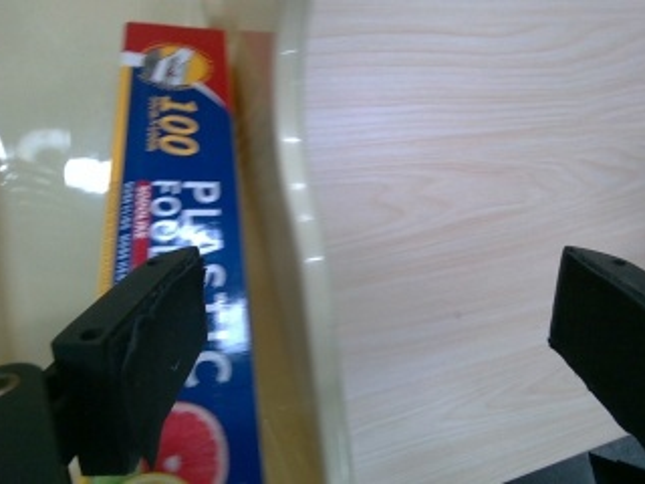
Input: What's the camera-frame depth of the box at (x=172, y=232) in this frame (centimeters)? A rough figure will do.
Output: Maybe 17 centimeters.
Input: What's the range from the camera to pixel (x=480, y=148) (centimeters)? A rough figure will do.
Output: That's 34 centimeters.
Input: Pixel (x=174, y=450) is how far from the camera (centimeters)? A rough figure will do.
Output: 14 centimeters or so.
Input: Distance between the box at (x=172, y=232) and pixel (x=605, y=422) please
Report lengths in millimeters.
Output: I'd say 419 millimeters.
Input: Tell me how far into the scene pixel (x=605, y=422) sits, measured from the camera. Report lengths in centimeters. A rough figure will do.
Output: It's 39 centimeters away.
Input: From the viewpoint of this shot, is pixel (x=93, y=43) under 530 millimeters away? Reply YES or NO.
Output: YES.
